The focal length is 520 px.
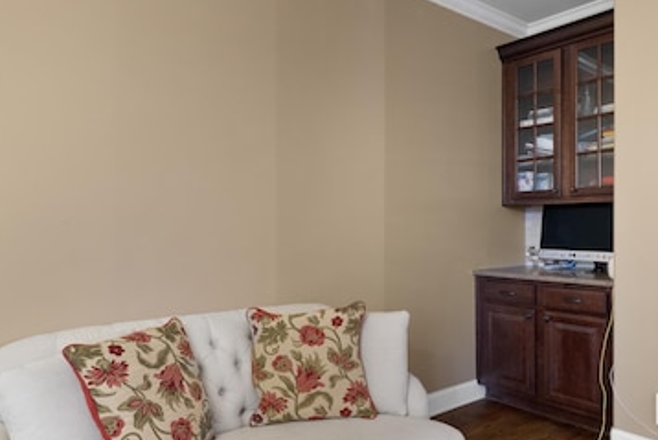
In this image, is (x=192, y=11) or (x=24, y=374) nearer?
(x=24, y=374)

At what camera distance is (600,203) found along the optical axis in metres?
3.13

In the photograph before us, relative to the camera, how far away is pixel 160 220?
90.1 inches

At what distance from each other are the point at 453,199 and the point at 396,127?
25.0 inches

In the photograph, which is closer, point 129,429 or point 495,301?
point 129,429

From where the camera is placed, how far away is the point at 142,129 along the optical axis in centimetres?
225

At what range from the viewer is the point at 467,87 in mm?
3415

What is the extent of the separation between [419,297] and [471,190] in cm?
83

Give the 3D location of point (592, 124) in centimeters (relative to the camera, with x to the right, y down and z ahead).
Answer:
(160, -58, 301)

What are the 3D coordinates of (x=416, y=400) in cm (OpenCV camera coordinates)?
(37, 75, 213)

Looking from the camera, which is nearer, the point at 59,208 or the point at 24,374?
the point at 24,374

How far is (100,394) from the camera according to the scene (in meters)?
1.65

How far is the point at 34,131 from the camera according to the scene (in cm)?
204

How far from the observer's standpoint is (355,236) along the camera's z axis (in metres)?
2.90

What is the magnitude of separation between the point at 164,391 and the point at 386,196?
1694 mm

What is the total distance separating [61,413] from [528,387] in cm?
251

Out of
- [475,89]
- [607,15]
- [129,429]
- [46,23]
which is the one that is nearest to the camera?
[129,429]

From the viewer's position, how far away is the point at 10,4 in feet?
6.59

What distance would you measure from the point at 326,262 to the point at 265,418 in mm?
964

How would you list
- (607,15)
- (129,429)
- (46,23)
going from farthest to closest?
(607,15) > (46,23) > (129,429)

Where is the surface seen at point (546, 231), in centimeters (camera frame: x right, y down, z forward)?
(156, 8, 358)

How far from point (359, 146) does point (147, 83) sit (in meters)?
1.14

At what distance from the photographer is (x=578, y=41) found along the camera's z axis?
3.07 metres
